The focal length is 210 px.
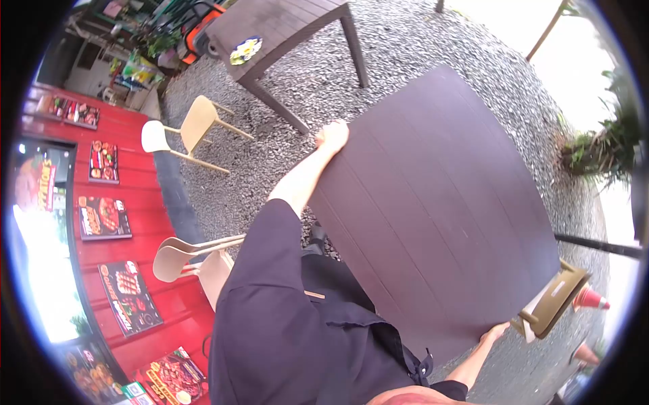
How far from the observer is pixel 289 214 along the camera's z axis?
1.043ft

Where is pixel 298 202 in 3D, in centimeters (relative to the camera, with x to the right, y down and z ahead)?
(-5.7, 0.9, 36.6)

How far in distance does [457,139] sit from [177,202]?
2129 mm

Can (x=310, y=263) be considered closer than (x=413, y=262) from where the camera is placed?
No

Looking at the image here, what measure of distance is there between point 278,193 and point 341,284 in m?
0.489

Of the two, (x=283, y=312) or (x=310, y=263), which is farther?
(x=310, y=263)

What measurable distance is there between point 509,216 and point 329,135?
1.870 feet

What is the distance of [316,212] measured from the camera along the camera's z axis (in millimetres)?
572

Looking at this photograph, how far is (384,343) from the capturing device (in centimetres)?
24.8

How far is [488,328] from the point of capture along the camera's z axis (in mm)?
418

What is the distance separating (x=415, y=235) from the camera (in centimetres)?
49.6

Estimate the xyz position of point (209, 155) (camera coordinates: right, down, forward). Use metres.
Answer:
(-1.153, -0.401, 1.706)

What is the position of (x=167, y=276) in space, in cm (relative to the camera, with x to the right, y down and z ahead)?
(-93.0, 45.1, 84.4)

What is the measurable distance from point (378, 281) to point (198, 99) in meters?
1.587

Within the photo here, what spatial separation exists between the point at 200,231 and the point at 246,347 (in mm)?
1872

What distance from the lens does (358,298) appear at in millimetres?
675

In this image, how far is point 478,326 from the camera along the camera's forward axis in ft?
1.384

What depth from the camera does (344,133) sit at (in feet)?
1.759

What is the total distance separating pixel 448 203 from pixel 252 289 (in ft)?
1.607

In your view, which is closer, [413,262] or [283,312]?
[283,312]

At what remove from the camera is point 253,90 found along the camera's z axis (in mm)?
796
